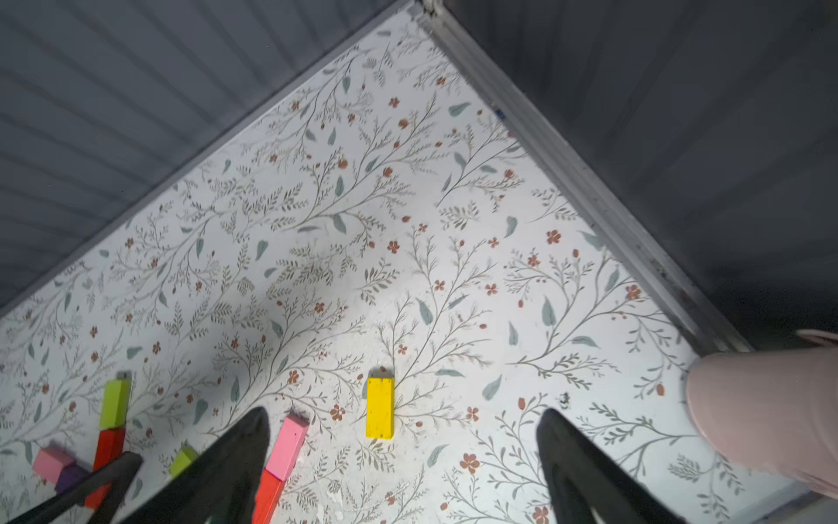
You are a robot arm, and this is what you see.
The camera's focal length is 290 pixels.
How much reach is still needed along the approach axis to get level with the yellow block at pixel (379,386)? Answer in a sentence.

Projected onto the approach axis, the distance from the fingertips to the yellow block at pixel (379,386) comes to 18.4 centimeters.

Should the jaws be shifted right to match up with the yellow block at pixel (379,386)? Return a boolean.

False

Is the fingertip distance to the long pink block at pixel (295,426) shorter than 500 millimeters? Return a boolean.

True

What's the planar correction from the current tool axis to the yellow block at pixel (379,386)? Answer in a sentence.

The alignment correction needed for the yellow block at pixel (379,386) in gripper coordinates is 3.3 centimeters to the left and 19.6 centimeters down.

